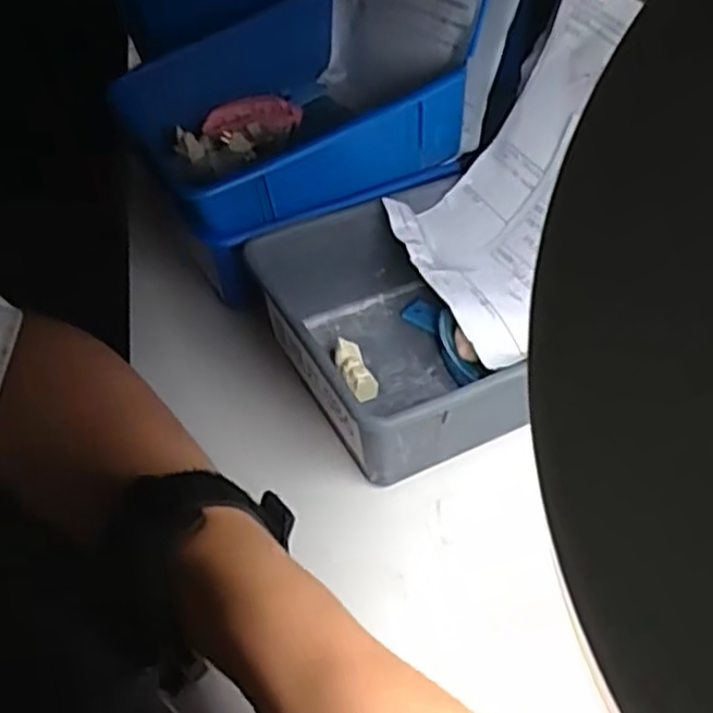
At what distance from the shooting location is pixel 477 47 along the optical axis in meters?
0.438

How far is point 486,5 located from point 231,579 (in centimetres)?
34.2

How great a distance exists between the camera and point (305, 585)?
0.773 feet

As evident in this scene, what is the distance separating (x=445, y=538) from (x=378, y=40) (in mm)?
317

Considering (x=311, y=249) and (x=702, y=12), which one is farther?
(x=311, y=249)

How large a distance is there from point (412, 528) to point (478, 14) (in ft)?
0.916

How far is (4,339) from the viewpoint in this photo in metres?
0.326

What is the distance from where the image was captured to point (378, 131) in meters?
0.428

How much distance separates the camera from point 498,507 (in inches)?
14.91

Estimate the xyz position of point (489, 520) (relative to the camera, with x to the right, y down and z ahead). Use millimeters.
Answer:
(64, 79, 374)

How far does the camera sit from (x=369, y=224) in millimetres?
454

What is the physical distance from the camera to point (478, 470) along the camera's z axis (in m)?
0.397

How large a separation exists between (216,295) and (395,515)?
197 millimetres

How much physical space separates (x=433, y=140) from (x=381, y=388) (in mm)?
152

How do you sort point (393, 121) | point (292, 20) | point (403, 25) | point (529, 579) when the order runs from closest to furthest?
point (529, 579)
point (393, 121)
point (403, 25)
point (292, 20)

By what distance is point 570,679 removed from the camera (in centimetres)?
33.2

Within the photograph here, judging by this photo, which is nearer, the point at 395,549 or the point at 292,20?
the point at 395,549

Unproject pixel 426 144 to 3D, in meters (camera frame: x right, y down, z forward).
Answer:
(0.041, -0.125, 0.461)

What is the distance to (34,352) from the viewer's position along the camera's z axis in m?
0.330

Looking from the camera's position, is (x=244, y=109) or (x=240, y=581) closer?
(x=240, y=581)

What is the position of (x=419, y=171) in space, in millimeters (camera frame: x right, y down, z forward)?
(38, -112, 473)

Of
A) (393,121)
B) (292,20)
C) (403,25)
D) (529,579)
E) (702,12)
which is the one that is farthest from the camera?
(292,20)

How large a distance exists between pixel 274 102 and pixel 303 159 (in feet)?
0.401
